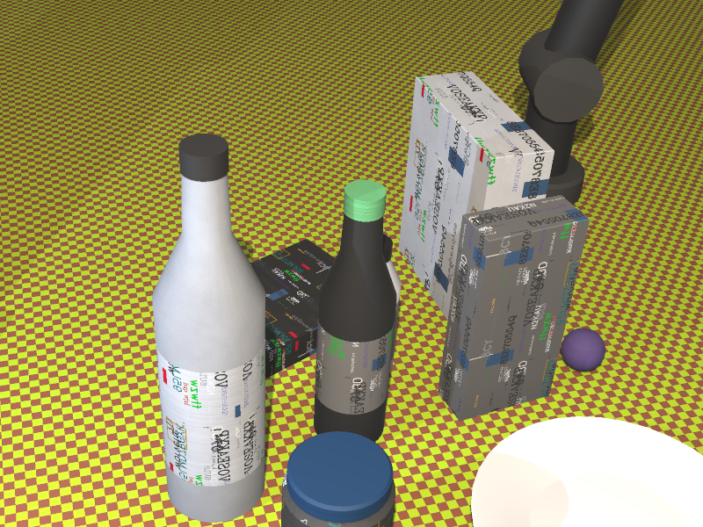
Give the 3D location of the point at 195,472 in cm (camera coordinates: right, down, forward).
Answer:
(-11.3, 15.1, 70.8)

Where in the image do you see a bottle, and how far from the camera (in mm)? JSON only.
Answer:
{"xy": [210, 349], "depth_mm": 640}

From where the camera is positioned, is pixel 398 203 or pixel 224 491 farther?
pixel 398 203

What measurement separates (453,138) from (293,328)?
0.734 ft

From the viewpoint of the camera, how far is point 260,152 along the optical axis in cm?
121.0

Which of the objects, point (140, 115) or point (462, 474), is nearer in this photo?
point (462, 474)

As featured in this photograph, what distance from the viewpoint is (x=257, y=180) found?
3.787ft

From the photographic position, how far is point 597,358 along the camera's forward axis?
88.2 centimetres

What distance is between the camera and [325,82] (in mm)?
1388

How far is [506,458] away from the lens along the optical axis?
0.79m

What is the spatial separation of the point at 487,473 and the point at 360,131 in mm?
613

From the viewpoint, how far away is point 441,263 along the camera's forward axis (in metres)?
0.95

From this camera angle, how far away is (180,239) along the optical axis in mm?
629

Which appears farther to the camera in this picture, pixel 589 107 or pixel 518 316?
pixel 589 107

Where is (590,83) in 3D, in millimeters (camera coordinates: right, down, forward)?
(257, -193, 1048)

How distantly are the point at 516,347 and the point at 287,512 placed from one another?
0.866 ft

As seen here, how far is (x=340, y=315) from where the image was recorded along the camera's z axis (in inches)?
28.74

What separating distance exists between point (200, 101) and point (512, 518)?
30.57 inches
